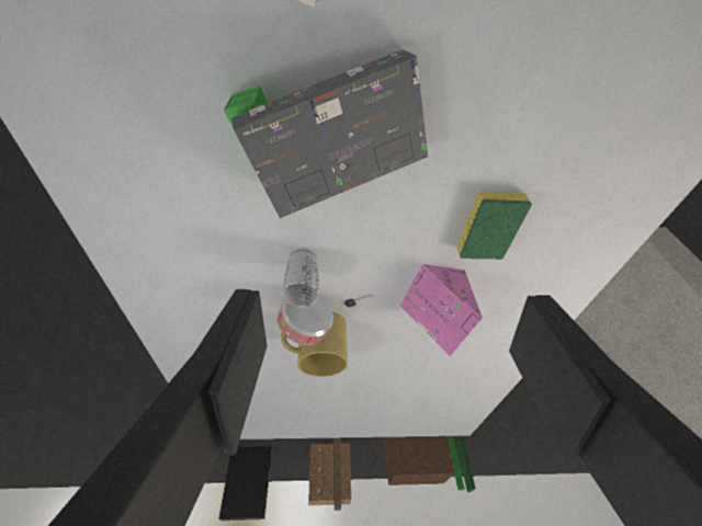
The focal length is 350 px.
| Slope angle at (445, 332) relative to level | 52° |
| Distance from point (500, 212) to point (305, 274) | 27 cm |
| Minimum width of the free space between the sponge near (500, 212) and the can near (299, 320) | 22 cm |
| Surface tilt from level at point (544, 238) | 0° |
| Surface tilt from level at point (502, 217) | 0° |
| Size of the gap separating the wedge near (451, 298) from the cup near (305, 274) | 16 cm |
